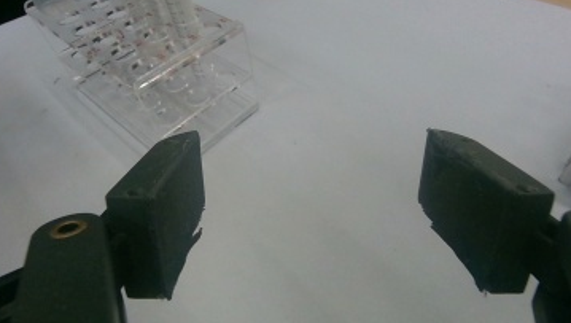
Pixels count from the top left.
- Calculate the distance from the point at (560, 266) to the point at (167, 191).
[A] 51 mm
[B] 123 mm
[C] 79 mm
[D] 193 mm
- [C] 79 mm
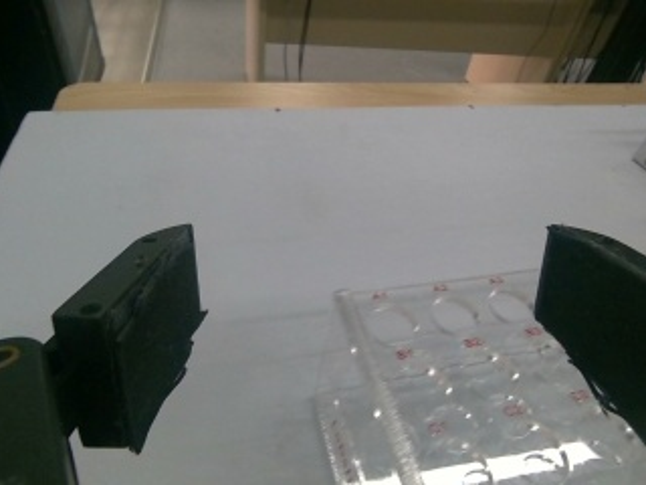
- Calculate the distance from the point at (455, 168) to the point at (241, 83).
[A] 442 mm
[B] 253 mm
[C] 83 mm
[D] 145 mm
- [B] 253 mm
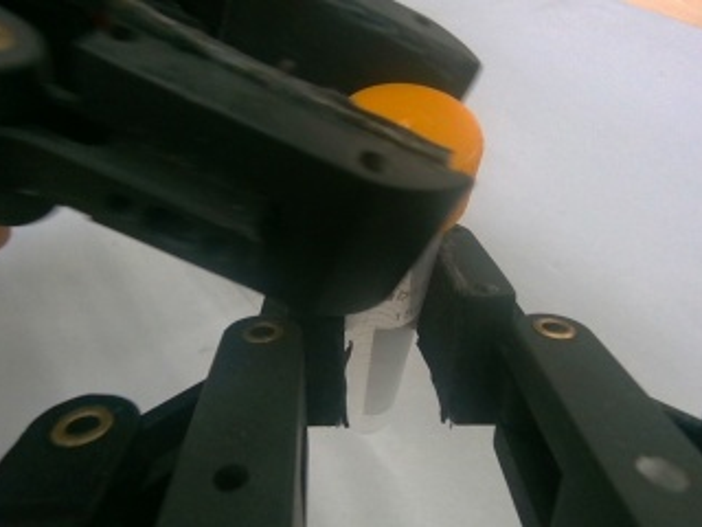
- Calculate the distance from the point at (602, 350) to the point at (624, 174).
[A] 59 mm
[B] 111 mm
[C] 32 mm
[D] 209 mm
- [D] 209 mm
